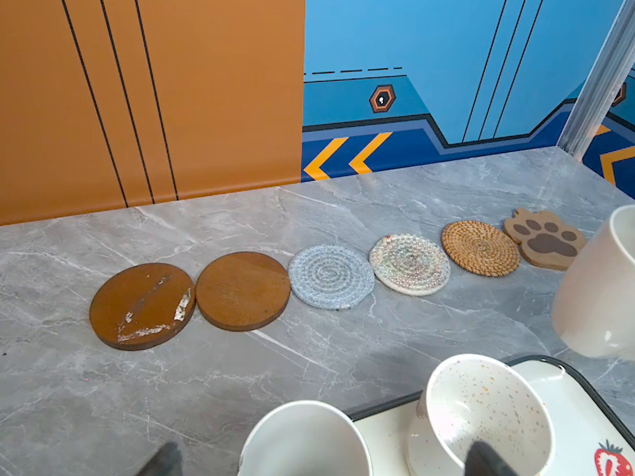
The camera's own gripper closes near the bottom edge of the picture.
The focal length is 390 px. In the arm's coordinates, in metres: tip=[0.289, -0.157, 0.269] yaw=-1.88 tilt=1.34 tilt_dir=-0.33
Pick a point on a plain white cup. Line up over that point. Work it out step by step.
Plain white cup: pixel (479, 403)
Going straight down, the gripper lands: below the picture
Gap right in the picture ~ 0.155 m
Gap up in the picture ~ 0.133 m
Picture right, in the arm's axes = (cos(yaw), sin(yaw)) = (cos(-1.88), sin(-1.88)) = (-0.304, -0.953)
Picture up, in the arm's axes = (-sin(yaw), cos(yaw)) = (0.953, -0.304)
Move = gap right * picture right + gap up * picture up = 0.155 * (-0.304, -0.953) + 0.133 * (0.953, -0.304) = (0.080, -0.188) m
Goal = tip + move = (0.289, -0.157) + (0.080, -0.188) = (0.369, -0.345) m
Distance to move = sqrt(0.080**2 + (-0.188)**2) = 0.204 m
Lined up already (within 0.02 m)? 0.204 >= 0.02, so no
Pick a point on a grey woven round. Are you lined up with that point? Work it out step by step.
Grey woven round: pixel (329, 271)
Going straight down, the gripper lands: below the picture
Gap right in the picture ~ 0.030 m
Gap up in the picture ~ 0.316 m
Picture right, in the arm's axes = (cos(yaw), sin(yaw)) = (cos(-1.88), sin(-1.88)) = (-0.304, -0.953)
Picture up, in the arm's axes = (-sin(yaw), cos(yaw)) = (0.953, -0.304)
Move = gap right * picture right + gap up * picture up = 0.030 * (-0.304, -0.953) + 0.316 * (0.953, -0.304) = (0.292, -0.125) m
Goal = tip + move = (0.289, -0.157) + (0.292, -0.125) = (0.581, -0.282) m
Distance to move = sqrt(0.292**2 + (-0.125)**2) = 0.318 m
Lined up (within 0.02 m)? 0.318 >= 0.02, so no
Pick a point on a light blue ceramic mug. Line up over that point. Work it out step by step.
Light blue ceramic mug: pixel (306, 473)
Going straight down, the gripper lands: below the picture
Gap right in the picture ~ 0.008 m
Gap up in the picture ~ 0.087 m
Picture right, in the arm's axes = (cos(yaw), sin(yaw)) = (cos(-1.88), sin(-1.88)) = (-0.304, -0.953)
Picture up, in the arm's axes = (-sin(yaw), cos(yaw)) = (0.953, -0.304)
Move = gap right * picture right + gap up * picture up = 0.008 * (-0.304, -0.953) + 0.087 * (0.953, -0.304) = (0.080, -0.034) m
Goal = tip + move = (0.289, -0.157) + (0.080, -0.034) = (0.369, -0.191) m
Distance to move = sqrt(0.080**2 + (-0.034)**2) = 0.087 m
Lined up already (within 0.02 m)? 0.087 >= 0.02, so no
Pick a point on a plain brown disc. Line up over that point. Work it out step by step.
Plain brown disc: pixel (140, 309)
Going straight down, the gripper lands: below the picture
Gap right in the picture ~ -0.176 m
Gap up in the picture ~ 0.243 m
Picture right, in the arm's axes = (cos(yaw), sin(yaw)) = (cos(-1.88), sin(-1.88)) = (-0.304, -0.953)
Picture up, in the arm's axes = (-sin(yaw), cos(yaw)) = (0.953, -0.304)
Move = gap right * picture right + gap up * picture up = -0.176 * (-0.304, -0.953) + 0.243 * (0.953, -0.304) = (0.285, 0.094) m
Goal = tip + move = (0.289, -0.157) + (0.285, 0.094) = (0.574, -0.063) m
Distance to move = sqrt(0.285**2 + 0.094**2) = 0.300 m
Lined up already (within 0.02 m)? 0.300 >= 0.02, so no
